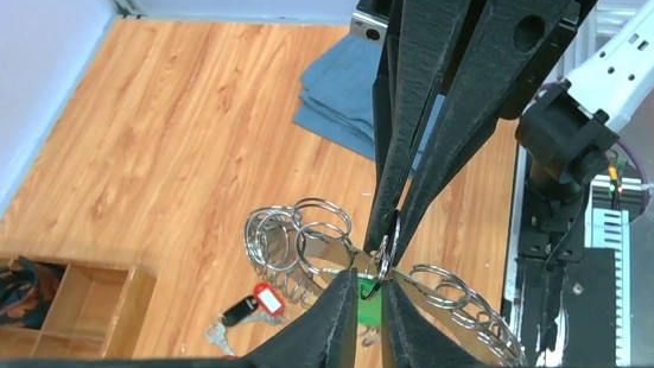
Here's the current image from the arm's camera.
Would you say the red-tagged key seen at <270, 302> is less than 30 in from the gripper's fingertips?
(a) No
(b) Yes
(b)

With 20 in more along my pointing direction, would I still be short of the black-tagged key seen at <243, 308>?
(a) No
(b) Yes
(a)

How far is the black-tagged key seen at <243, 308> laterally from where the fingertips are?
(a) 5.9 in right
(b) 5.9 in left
(b)

